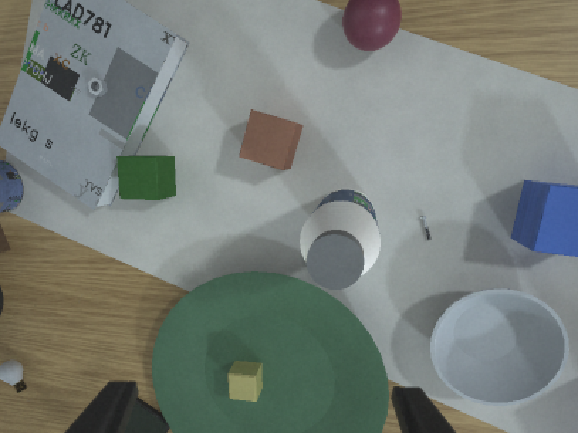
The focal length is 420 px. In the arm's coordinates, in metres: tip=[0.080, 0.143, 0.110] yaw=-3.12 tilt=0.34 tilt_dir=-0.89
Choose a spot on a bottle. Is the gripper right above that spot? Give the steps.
Bottle: at (340, 247)
Going straight down, the gripper lands at: (314, 267)
Offset right in the image ≈ 0.013 m
Offset up in the image ≈ 0.012 m
Image right, in the arm's axes = (cos(yaw), sin(yaw)) = (cos(-3.12), sin(-3.12)) = (-1.000, -0.022)
Image up, in the arm's axes = (-sin(yaw), cos(yaw)) = (0.022, -1.000)
Move = offset right × image right + offset up × image up = 0.013 × (-1.000, -0.022) + 0.012 × (0.022, -1.000) = (-0.013, -0.012) m
New position = tip + move = (0.080, 0.143) + (-0.013, -0.012) = (0.067, 0.131) m
Distance to move = √((-0.013)² + (-0.012)²) = 0.018 m
Lined up (within 0.02 m)? 0.018 < 0.02, so yes
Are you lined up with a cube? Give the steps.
Cube: at (270, 141)
Going straight down, the gripper lands at: (314, 267)
Offset right in the image ≈ -0.051 m
Offset up in the image ≈ 0.066 m
Image right, in the arm's axes = (cos(yaw), sin(yaw)) = (cos(-3.12), sin(-3.12)) = (-1.000, -0.022)
Image up, in the arm's axes = (-sin(yaw), cos(yaw)) = (0.022, -1.000)
Move = offset right × image right + offset up × image up = -0.051 × (-1.000, -0.022) + 0.066 × (0.022, -1.000) = (0.052, -0.065) m
New position = tip + move = (0.080, 0.143) + (0.052, -0.065) = (0.132, 0.078) m
Distance to move = √(0.052² + (-0.065)²) = 0.083 m
Lined up (within 0.02 m)? 0.083 ≥ 0.02, so no
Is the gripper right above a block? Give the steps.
Block: at (244, 381)
Going straight down, the gripper lands at: (314, 267)
Offset right in the image ≈ -0.072 m
Offset up in the image ≈ -0.150 m
Image right, in the arm's axes = (cos(yaw), sin(yaw)) = (cos(-3.12), sin(-3.12)) = (-1.000, -0.022)
Image up, in the arm's axes = (-sin(yaw), cos(yaw)) = (0.022, -1.000)
Move = offset right × image right + offset up × image up = -0.072 × (-1.000, -0.022) + (-0.150) × (0.022, -1.000) = (0.069, 0.152) m
New position = tip + move = (0.080, 0.143) + (0.069, 0.152) = (0.149, 0.295) m
Distance to move = √(0.069² + 0.152²) = 0.167 m
Lined up (within 0.02 m)? 0.167 ≥ 0.02, so no
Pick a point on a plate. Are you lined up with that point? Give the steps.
Plate: at (298, 393)
Going straight down, the gripper lands at: (314, 267)
Offset right in the image ≈ -0.025 m
Offset up in the image ≈ -0.174 m
Image right, in the arm's axes = (cos(yaw), sin(yaw)) = (cos(-3.12), sin(-3.12)) = (-1.000, -0.022)
Image up, in the arm's axes = (-sin(yaw), cos(yaw)) = (0.022, -1.000)
Move = offset right × image right + offset up × image up = -0.025 × (-1.000, -0.022) + (-0.174) × (0.022, -1.000) = (0.021, 0.175) m
New position = tip + move = (0.080, 0.143) + (0.021, 0.175) = (0.101, 0.318) m
Distance to move = √(0.021² + 0.175²) = 0.176 m
Lined up (within 0.02 m)? 0.176 ≥ 0.02, so no
